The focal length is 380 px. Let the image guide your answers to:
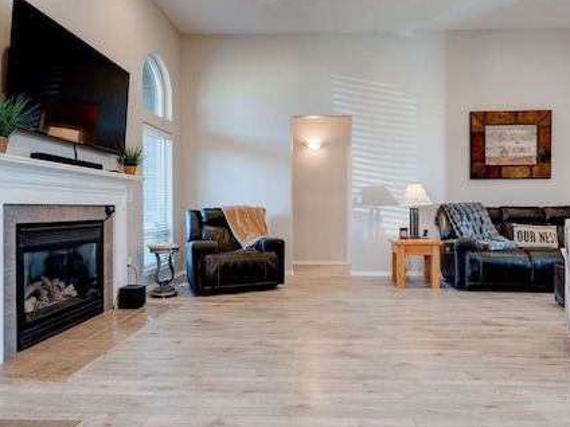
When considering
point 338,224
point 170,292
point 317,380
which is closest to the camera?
point 317,380

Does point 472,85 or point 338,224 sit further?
point 338,224

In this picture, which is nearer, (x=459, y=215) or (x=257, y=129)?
(x=459, y=215)

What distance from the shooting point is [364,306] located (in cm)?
364

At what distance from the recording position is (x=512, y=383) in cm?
196

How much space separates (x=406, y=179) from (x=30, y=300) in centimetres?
434

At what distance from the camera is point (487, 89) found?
5.05m

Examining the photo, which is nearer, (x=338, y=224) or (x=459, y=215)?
(x=459, y=215)

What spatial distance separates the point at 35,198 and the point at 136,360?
129 cm

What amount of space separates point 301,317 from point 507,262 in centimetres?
245

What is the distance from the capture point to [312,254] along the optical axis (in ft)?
21.9

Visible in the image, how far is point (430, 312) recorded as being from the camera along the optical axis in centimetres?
338

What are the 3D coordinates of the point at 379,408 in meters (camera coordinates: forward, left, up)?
(1.76, -0.45, -0.91)

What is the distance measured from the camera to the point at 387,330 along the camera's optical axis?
2875 mm

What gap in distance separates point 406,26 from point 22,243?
16.1 feet

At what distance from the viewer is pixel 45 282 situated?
3.00 m

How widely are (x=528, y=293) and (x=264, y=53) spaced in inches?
179

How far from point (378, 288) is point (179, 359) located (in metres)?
2.69

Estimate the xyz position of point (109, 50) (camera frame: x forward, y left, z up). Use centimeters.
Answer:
(376, 163, 154)

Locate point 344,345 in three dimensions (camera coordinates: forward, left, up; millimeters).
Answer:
(2596, -415, -897)

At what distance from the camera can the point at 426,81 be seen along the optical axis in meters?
5.16

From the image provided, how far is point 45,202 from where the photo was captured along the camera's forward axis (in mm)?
2831

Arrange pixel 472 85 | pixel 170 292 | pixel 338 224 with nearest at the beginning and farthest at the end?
pixel 170 292
pixel 472 85
pixel 338 224
